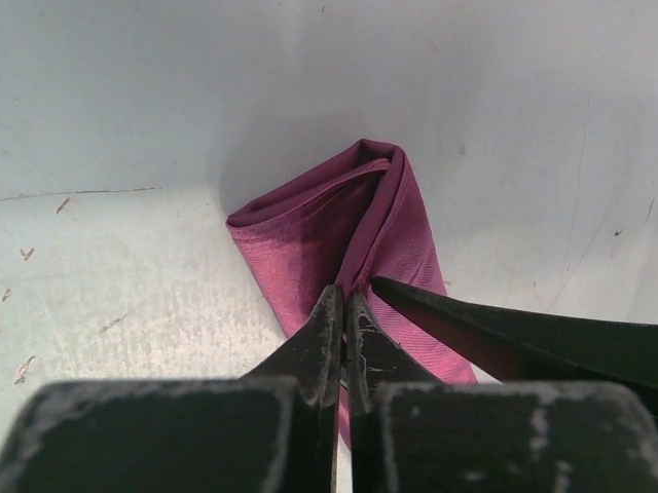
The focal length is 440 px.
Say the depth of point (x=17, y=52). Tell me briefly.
It's roughly 5.1 inches from the lens.
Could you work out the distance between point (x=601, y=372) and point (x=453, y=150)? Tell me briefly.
5.3 inches
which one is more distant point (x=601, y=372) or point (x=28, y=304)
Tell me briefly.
Point (x=28, y=304), by depth.
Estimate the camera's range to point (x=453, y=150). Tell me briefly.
8.8 inches.
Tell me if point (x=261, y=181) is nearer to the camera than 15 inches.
yes
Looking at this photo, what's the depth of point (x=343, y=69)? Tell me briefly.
7.1 inches.
